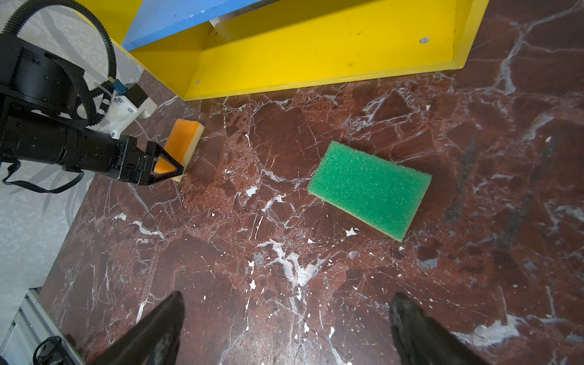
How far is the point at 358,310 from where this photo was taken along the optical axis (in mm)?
213

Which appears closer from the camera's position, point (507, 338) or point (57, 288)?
point (507, 338)

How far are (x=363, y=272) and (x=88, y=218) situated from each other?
2.122 ft

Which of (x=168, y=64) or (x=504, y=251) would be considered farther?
(x=168, y=64)

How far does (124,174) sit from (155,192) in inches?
4.90

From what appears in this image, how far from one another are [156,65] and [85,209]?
1.327ft

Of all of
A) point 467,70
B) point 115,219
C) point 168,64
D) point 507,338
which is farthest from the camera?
point 115,219

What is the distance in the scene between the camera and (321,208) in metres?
0.264

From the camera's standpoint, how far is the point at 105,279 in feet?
1.342

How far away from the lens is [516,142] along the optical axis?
20.0 cm

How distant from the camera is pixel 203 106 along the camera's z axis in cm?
44.5

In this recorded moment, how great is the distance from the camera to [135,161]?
32.0 cm

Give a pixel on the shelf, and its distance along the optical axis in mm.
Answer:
(315, 63), 327 mm

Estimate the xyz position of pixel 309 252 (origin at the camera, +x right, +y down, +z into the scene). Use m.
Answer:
(0.030, 0.079, 0.253)

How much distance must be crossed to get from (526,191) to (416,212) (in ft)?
0.291

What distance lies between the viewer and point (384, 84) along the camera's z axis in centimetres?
27.9

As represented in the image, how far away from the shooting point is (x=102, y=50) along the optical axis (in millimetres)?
609

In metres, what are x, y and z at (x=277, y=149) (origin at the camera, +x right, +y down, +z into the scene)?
(-0.012, -0.051, 0.323)
